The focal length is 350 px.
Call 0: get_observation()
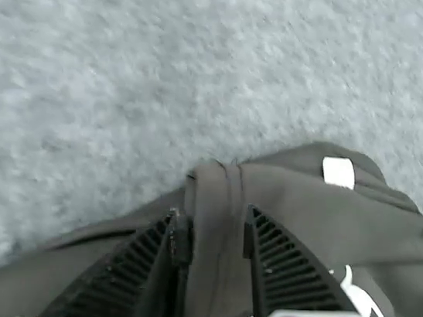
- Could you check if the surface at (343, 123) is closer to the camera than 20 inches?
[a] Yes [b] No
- a
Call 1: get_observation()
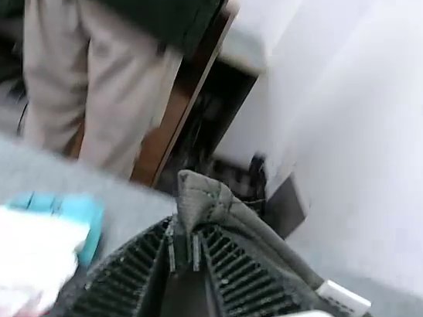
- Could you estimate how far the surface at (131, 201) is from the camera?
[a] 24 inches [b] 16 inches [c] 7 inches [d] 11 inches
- a
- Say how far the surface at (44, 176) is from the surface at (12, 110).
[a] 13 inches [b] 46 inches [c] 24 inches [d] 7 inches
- b
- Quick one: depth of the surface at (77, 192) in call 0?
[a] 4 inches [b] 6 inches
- b
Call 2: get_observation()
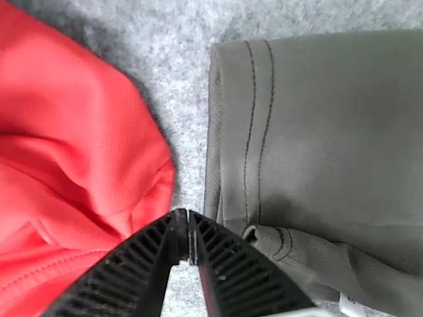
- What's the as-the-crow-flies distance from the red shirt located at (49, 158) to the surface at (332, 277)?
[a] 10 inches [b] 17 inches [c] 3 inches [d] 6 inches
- d
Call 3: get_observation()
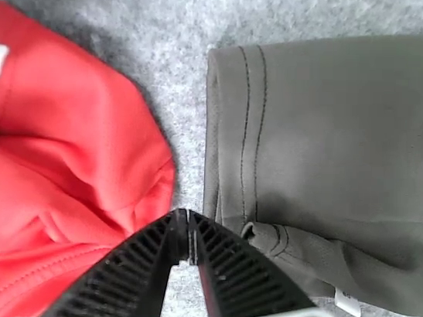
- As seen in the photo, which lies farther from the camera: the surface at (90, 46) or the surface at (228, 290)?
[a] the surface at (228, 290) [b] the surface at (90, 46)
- b
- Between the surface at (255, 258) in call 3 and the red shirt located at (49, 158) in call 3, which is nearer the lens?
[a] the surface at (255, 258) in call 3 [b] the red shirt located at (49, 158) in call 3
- a
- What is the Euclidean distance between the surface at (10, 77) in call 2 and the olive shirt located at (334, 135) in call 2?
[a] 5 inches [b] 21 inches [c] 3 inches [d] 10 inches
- a
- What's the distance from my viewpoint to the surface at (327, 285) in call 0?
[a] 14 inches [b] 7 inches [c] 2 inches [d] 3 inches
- d
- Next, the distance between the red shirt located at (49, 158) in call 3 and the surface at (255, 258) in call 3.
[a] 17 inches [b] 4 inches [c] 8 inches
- b
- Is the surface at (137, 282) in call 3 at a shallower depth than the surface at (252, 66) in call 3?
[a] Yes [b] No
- a
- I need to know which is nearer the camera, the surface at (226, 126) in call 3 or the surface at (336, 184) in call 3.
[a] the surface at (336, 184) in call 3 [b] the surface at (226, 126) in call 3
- b
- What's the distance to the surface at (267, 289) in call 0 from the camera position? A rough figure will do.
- 3 inches
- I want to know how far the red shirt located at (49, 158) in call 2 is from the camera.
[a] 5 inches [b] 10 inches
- a
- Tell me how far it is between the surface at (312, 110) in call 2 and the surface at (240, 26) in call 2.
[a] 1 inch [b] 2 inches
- b
